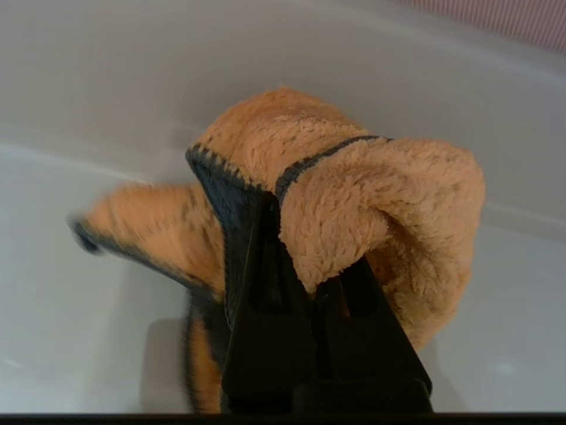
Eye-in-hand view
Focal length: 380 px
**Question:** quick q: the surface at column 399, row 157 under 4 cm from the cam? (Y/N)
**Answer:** N.

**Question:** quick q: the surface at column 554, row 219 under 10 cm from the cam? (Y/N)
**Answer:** N.

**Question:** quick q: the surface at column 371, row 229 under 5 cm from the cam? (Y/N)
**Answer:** N.

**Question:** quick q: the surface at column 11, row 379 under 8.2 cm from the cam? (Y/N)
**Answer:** N.

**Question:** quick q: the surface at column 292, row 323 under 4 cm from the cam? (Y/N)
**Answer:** N.

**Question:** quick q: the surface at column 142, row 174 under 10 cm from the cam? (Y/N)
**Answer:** N.

